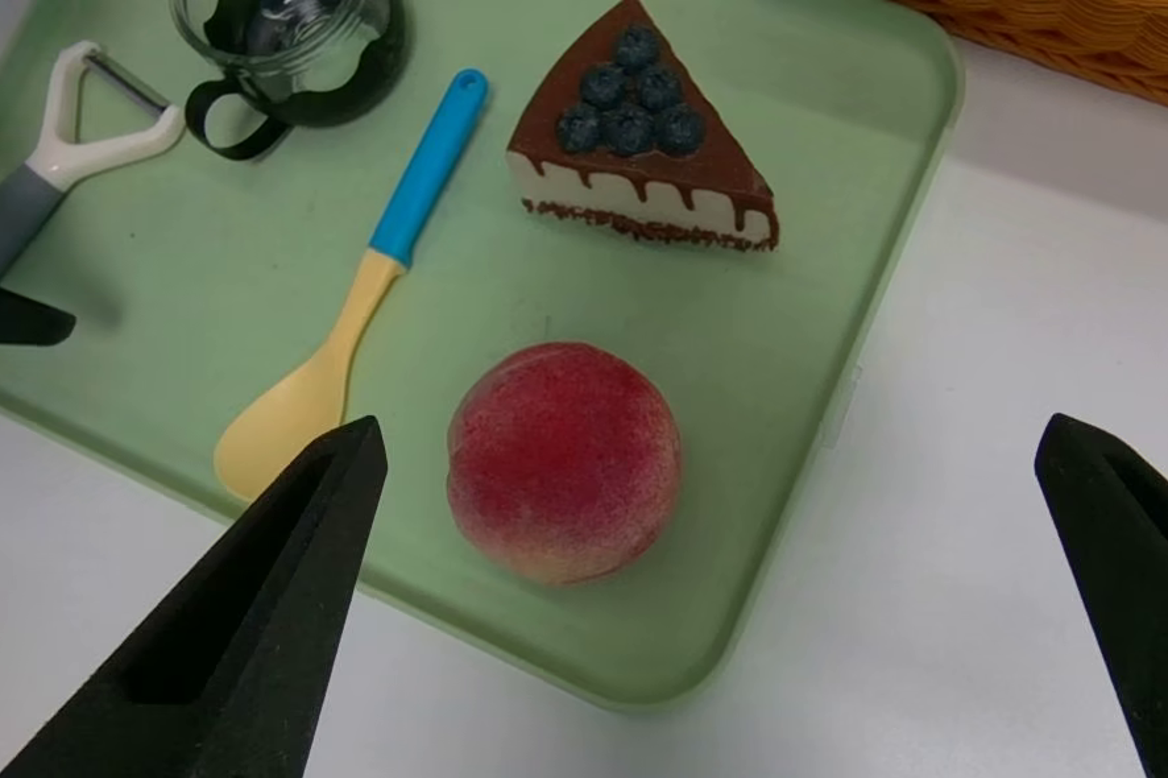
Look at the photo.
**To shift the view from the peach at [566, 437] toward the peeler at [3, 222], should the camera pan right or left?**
left

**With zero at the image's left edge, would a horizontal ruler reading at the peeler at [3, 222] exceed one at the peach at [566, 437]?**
no

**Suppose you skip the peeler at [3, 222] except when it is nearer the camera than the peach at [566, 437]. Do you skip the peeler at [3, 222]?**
yes

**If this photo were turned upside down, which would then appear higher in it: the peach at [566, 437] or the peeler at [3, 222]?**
the peach

